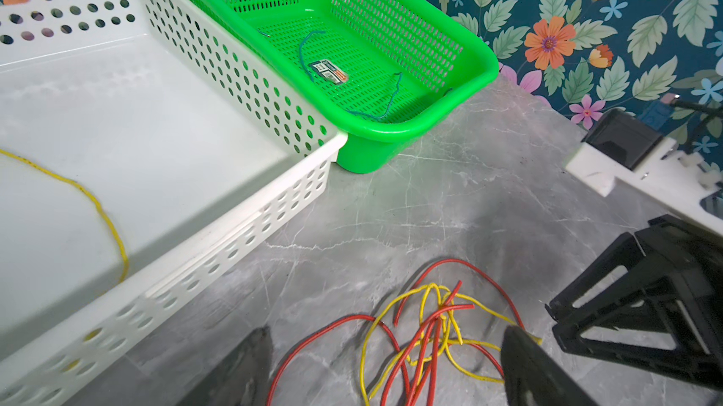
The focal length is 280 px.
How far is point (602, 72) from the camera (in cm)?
52.4
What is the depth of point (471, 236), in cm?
31.3
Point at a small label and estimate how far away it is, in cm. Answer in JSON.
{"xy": [325, 68], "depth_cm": 41.8}
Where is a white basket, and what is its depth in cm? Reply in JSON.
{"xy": [142, 103], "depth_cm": 29.7}
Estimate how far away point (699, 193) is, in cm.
16.1
